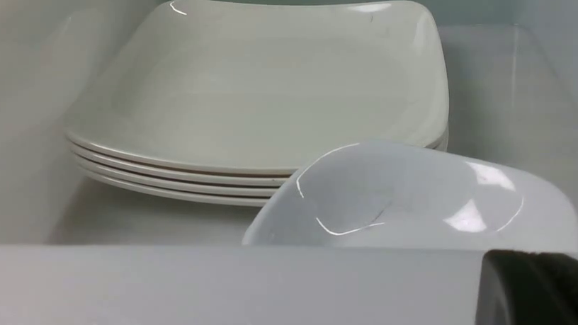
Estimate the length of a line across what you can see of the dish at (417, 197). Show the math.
Actual span ≈ 12.2 cm
Edge pixels: (275, 192), (569, 199)
Span in the image = √((569 - 275)² + (199 - 192)²) = 294 px
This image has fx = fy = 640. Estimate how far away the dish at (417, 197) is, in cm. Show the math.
Depth = focal length × actual span / span in the image = 640 × 12.2 / 294 = 26.6 cm
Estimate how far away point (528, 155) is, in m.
0.41
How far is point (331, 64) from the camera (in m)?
0.48
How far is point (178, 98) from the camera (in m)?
0.45
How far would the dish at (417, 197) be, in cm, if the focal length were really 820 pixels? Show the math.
Depth = focal length × actual span / span in the image = 820 × 12.2 / 294 = 34.0 cm
